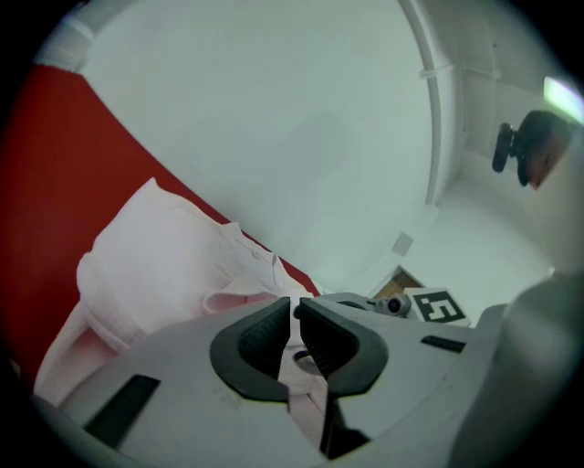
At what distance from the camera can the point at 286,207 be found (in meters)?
0.475

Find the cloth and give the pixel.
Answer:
[154,246]

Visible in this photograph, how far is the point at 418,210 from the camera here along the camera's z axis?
114.5 centimetres

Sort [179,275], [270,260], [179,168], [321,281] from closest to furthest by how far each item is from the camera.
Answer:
[179,275]
[179,168]
[270,260]
[321,281]

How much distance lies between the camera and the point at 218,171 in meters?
0.322

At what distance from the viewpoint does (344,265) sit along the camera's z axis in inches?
35.69

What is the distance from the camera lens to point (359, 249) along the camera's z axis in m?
0.899

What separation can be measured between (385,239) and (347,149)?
2.903 ft

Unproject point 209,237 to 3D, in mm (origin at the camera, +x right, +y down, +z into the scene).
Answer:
(-162, 11, 234)

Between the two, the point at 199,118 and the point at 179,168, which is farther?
the point at 179,168

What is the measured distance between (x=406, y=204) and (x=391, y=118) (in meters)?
0.710

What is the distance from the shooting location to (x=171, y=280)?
0.110 metres

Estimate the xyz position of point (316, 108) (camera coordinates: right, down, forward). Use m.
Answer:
(0.060, -0.371, 0.332)

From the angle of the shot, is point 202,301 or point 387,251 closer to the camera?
point 202,301

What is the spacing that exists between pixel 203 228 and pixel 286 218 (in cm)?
30.0

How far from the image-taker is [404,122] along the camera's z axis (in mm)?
485

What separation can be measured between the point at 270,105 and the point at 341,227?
1.887 feet

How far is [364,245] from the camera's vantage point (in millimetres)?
899
